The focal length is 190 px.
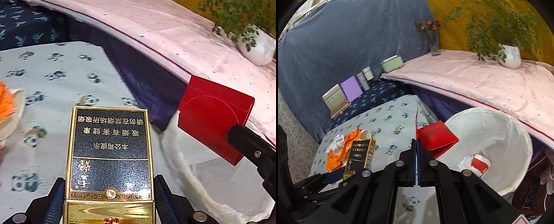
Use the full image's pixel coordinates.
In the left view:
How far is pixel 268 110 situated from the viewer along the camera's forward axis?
41.1 cm

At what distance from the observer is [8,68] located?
317 mm

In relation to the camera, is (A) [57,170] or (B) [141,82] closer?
(A) [57,170]

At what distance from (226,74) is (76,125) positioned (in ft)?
1.454

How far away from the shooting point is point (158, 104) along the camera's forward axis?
28.58 inches

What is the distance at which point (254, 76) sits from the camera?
546 mm

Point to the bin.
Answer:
(218, 189)

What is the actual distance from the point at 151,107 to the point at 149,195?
2.130 ft

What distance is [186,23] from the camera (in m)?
0.702

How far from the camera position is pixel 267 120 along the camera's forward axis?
1.217 ft

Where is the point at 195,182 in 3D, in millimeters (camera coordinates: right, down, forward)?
(79, 90, 237)

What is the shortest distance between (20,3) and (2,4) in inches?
3.69

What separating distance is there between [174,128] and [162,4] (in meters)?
0.849

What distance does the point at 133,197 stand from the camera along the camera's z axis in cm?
10.7

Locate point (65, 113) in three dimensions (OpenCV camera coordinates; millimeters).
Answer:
(-109, 1, 278)

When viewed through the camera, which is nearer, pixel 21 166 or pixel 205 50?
pixel 21 166

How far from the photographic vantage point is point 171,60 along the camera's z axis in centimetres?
43.3

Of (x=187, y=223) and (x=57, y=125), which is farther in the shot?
(x=57, y=125)
